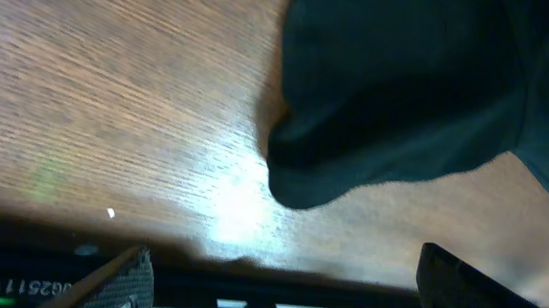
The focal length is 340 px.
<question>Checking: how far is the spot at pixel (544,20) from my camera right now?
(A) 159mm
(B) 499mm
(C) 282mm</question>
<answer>A</answer>
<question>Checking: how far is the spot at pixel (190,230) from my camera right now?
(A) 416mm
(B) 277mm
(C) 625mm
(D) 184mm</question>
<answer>D</answer>
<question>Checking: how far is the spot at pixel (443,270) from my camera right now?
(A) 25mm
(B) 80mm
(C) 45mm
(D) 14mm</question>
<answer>B</answer>
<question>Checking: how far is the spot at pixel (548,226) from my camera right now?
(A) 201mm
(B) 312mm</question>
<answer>B</answer>
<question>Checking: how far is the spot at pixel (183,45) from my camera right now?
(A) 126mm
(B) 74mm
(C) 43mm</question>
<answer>A</answer>
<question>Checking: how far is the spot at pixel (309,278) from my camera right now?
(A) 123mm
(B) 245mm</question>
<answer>B</answer>
